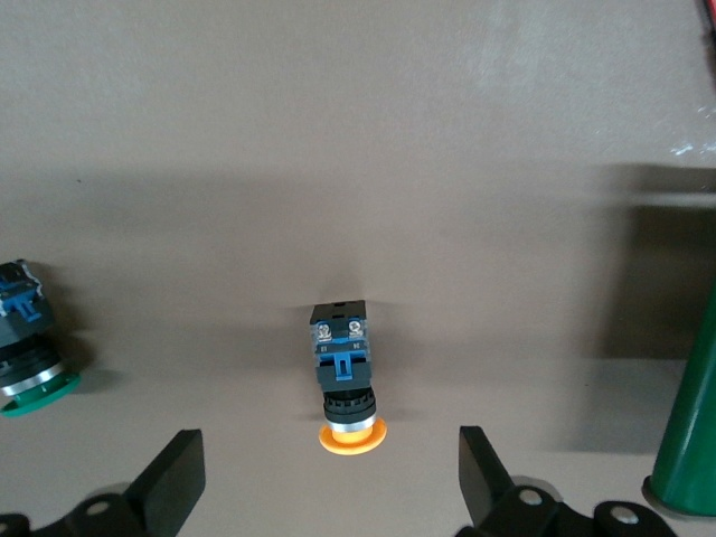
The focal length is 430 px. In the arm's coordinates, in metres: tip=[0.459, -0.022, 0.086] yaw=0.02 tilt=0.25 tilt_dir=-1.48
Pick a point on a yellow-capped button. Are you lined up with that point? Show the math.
Yellow-capped button: at (344, 378)
Spot straight below the gripper: (338, 354)
Offset right in the image: about 0.002 m
Offset up in the image: about -0.013 m
Image right, in the arm's axes = (cos(yaw), sin(yaw)) = (cos(0.02), sin(0.02)) = (1.000, 0.020)
Image up, in the arm's axes = (-sin(yaw), cos(yaw)) = (-0.020, 1.000)
Move = offset right * image right + offset up * image up = 0.002 * (1.000, 0.020) + (-0.013) * (-0.020, 1.000) = (0.002, -0.013) m
New position = tip + move = (0.459, -0.022) + (0.002, -0.013) = (0.461, -0.035) m
Length of the move = sqrt(0.002^2 + (-0.013)^2) = 0.013 m
Lined up (within 0.02 m)? 0.013 < 0.02, so yes
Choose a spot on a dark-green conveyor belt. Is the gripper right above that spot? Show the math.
Dark-green conveyor belt: at (685, 448)
Spot straight below the gripper: (338, 354)
Offset right in the image: about 0.169 m
Offset up in the image: about -0.041 m
Image right, in the arm's axes = (cos(yaw), sin(yaw)) = (cos(0.02), sin(0.02)) = (1.000, 0.020)
Image up, in the arm's axes = (-sin(yaw), cos(yaw)) = (-0.020, 1.000)
Move = offset right * image right + offset up * image up = 0.169 * (1.000, 0.020) + (-0.041) * (-0.020, 1.000) = (0.170, -0.038) m
New position = tip + move = (0.459, -0.022) + (0.170, -0.038) = (0.629, -0.060) m
Length of the move = sqrt(0.170^2 + (-0.038)^2) = 0.174 m
Lined up (within 0.02 m)? 0.174 >= 0.02, so no
